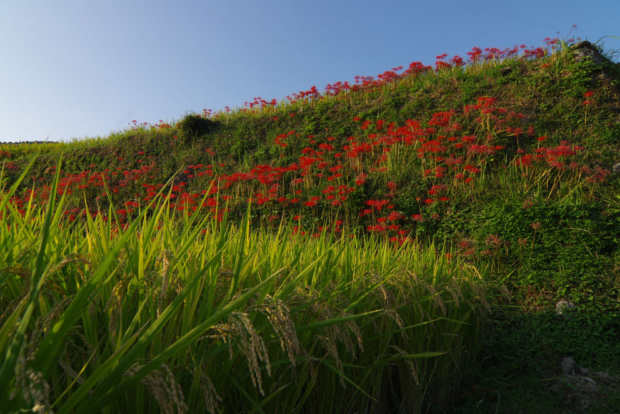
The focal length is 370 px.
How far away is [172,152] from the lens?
1148cm

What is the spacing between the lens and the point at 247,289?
1.34 metres

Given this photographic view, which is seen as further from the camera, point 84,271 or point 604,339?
point 604,339

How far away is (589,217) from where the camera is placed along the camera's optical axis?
4830 mm

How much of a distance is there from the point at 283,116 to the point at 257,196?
447 cm

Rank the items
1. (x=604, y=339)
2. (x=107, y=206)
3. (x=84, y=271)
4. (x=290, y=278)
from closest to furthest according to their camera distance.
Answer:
(x=84, y=271) → (x=290, y=278) → (x=604, y=339) → (x=107, y=206)

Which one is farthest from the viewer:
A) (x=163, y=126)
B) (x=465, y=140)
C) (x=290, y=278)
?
(x=163, y=126)

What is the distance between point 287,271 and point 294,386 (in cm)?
60

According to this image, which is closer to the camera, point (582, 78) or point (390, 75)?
point (582, 78)

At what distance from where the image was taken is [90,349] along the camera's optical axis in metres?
0.99

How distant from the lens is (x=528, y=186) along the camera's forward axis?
6.08 meters

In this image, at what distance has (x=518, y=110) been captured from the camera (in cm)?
799

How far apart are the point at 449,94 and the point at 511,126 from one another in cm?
218

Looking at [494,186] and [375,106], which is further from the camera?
[375,106]

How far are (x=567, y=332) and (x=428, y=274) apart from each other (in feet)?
6.27

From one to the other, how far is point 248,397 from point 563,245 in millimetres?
4818

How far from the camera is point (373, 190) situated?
6897 millimetres

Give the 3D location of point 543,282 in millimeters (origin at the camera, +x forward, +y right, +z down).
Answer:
(4389, 2753, 888)

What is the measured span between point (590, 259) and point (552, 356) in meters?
1.54

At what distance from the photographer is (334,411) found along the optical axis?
1937mm

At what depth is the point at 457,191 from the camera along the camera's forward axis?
6.27 metres

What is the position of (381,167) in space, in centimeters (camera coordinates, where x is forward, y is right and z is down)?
(737, 141, -79)

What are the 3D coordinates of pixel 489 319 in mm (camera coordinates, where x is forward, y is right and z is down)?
(3457, 1663, 1042)
